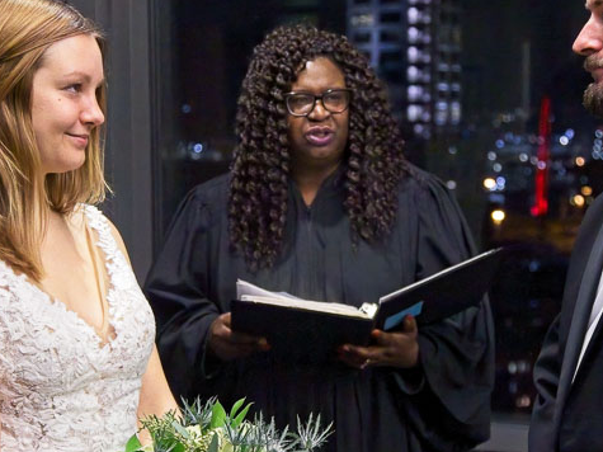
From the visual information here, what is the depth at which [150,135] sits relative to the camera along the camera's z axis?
391 cm

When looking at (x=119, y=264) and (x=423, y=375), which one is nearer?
(x=119, y=264)

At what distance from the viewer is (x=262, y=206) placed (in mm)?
2892

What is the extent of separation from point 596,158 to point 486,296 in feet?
3.19

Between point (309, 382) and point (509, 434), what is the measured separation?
1.08 m

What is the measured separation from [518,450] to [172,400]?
1.70 meters

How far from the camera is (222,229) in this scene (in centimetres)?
296

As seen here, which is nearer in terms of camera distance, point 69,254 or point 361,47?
point 69,254

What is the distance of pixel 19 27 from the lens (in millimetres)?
1877

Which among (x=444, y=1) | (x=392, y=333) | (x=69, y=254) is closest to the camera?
(x=69, y=254)

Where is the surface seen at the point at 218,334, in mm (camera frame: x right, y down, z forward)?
(-192, 253, 2787)

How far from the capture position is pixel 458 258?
9.55 feet

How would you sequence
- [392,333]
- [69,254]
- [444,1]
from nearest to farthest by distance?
1. [69,254]
2. [392,333]
3. [444,1]

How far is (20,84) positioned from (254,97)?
1.10 m

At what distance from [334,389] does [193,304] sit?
41 cm

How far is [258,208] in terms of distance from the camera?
2.89 metres

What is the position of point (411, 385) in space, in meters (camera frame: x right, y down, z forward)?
(0.26, 0.38, 2.86)

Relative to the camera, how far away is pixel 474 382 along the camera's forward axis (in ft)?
9.51

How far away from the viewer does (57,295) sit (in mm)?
1924

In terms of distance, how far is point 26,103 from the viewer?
1886mm

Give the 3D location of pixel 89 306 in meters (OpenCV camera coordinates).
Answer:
(-0.35, 0.13, 1.98)

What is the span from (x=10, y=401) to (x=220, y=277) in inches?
42.6

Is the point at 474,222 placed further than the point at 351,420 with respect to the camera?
Yes
